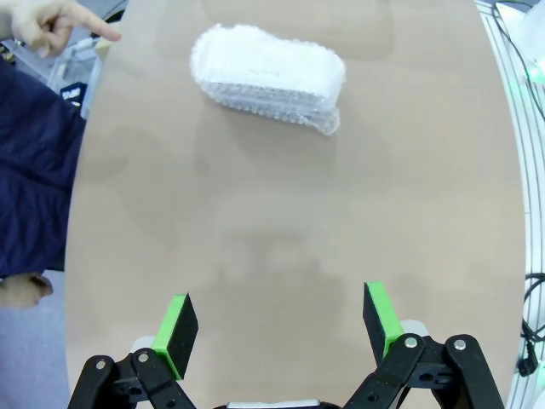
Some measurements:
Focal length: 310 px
From the lens, the wrapped clock near <267, 77> is about twenty-seven centimetres away.
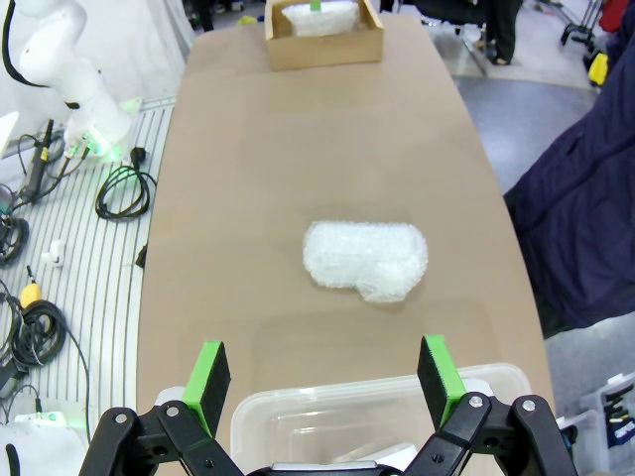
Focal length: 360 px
From the lens, the surface at <126, 116> is about eighty-four centimetres away.
